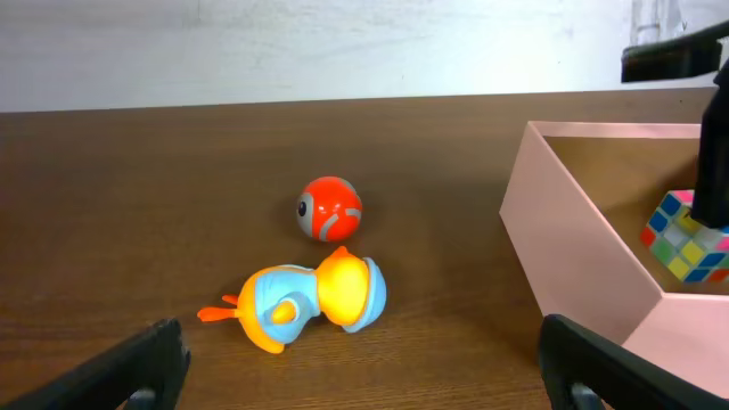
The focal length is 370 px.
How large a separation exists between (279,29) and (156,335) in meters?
0.553

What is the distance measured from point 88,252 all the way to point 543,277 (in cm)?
39.5

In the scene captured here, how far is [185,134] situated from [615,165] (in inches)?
20.31

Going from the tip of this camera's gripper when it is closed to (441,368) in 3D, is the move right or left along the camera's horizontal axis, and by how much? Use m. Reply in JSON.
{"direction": "right", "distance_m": 0.052}

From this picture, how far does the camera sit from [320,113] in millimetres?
569

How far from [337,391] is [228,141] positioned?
1.217 feet

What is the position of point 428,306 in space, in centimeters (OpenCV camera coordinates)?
(4.9, 7.9, 28.9)

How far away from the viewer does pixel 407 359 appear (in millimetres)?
254

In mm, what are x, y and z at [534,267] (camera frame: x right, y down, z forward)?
(137, 50, 301)

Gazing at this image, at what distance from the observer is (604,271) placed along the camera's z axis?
212 millimetres

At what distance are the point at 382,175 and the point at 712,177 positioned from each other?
286mm

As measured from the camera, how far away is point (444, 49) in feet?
1.923

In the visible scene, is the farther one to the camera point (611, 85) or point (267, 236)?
point (611, 85)

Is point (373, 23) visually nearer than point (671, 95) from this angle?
Yes

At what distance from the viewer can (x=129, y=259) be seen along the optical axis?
32.8cm

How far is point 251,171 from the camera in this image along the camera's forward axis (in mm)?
441

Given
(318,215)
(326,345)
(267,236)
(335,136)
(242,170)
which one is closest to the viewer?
(326,345)

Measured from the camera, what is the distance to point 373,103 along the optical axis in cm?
59.7

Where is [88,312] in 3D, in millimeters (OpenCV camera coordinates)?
(-216, 83, 284)

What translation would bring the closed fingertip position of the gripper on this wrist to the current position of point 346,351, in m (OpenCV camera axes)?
(-0.013, 0.068, 0.164)

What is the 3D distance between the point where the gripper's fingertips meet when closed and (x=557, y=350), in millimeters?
47

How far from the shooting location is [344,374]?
0.246 metres

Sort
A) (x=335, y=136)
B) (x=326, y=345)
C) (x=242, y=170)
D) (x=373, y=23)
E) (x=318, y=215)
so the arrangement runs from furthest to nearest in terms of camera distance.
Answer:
(x=373, y=23), (x=335, y=136), (x=242, y=170), (x=318, y=215), (x=326, y=345)

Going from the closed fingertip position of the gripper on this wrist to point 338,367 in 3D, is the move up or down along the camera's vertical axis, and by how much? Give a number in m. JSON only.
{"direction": "down", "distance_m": 0.076}

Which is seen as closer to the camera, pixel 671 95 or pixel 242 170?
pixel 242 170

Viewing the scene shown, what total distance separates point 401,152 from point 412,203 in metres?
0.106

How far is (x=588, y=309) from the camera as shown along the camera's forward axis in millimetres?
226
